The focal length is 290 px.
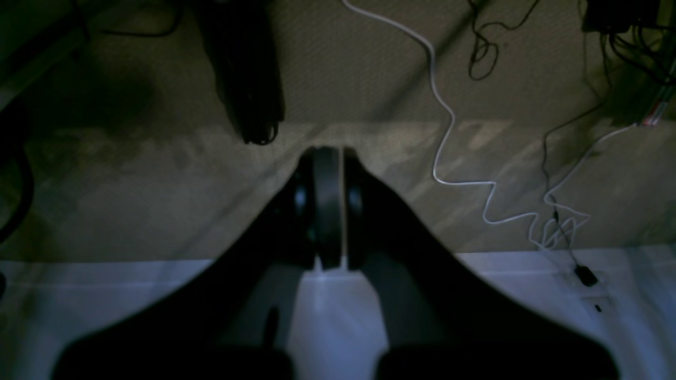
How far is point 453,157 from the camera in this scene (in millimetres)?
711

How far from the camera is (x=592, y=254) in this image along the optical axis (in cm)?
105.0

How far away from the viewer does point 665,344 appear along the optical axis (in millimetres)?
892

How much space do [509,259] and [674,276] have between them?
1.955ft

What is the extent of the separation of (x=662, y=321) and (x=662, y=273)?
0.599 feet

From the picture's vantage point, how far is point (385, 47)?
0.519 m

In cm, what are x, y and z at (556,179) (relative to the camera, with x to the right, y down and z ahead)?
(60.6, -3.0, 80.0)

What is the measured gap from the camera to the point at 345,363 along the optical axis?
0.762 metres

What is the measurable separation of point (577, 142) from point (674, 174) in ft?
1.350

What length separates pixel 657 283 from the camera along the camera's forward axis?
0.999 meters

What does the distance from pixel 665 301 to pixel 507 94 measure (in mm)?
1026

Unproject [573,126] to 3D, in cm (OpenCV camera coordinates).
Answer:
(55.6, -15.2, 67.8)

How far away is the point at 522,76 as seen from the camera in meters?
0.580

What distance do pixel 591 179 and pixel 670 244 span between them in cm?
67.8

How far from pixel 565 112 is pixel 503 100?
0.166 metres

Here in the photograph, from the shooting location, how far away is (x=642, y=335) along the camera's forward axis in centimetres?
90.7

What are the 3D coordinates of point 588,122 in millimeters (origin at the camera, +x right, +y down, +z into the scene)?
(588, -160, 675)

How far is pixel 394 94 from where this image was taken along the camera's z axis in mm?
584
